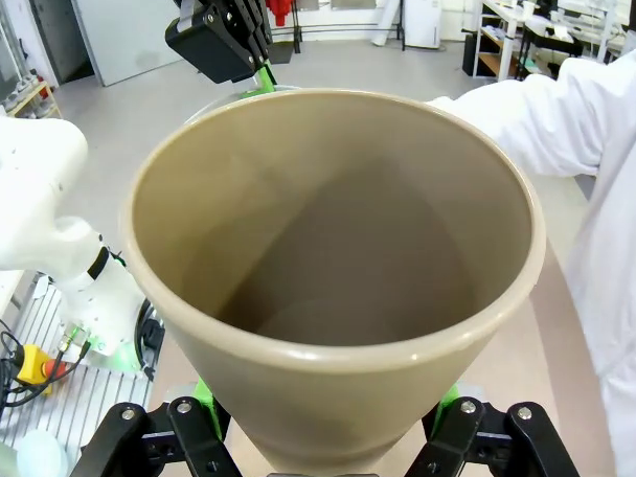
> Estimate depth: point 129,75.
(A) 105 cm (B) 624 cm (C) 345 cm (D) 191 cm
(C) 345 cm
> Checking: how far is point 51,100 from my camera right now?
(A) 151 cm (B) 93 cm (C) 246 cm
(C) 246 cm
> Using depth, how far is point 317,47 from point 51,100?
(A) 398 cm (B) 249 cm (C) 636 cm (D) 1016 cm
(B) 249 cm
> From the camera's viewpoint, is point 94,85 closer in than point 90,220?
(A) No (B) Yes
(A) No
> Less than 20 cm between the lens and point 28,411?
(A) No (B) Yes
(A) No
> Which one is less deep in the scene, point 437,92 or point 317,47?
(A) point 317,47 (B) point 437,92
(B) point 437,92
